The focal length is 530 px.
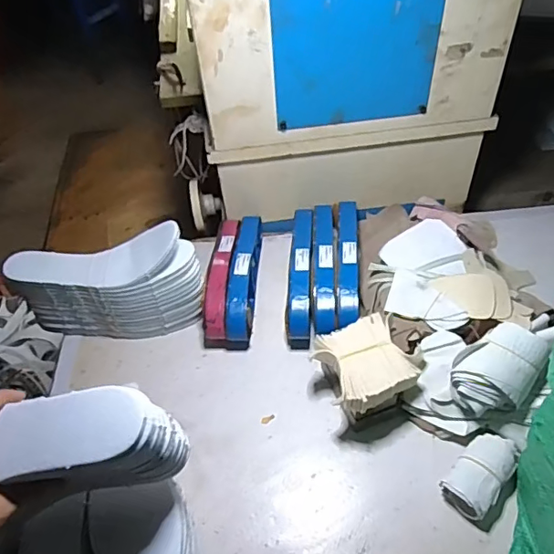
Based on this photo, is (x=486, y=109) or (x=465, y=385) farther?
(x=486, y=109)

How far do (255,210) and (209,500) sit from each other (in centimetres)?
53.1

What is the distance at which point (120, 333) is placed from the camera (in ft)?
2.824

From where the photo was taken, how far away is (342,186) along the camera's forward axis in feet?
3.233

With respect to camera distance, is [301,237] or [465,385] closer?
[465,385]

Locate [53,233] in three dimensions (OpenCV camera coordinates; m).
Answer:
(-0.908, -0.170, 2.200)

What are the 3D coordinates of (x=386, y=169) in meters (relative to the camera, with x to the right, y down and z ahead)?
(0.198, -0.190, 0.960)

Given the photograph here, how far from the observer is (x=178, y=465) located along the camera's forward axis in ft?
1.664

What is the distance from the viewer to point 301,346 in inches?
32.47

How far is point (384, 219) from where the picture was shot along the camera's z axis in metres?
1.001

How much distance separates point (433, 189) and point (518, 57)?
356mm

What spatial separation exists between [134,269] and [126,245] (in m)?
0.053

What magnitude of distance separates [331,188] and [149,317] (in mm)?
407

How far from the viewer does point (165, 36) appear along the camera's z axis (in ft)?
3.490

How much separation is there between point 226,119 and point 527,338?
1.771 ft

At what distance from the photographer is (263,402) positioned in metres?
0.769

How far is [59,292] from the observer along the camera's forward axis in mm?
813

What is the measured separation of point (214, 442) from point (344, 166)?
52.5cm

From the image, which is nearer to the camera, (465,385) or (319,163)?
(465,385)

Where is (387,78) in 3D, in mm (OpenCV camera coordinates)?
(171, -301, 832)

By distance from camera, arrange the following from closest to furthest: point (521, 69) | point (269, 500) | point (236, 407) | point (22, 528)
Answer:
point (22, 528) < point (269, 500) < point (236, 407) < point (521, 69)

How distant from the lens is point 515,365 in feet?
2.097

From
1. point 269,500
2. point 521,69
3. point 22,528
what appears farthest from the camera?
point 521,69
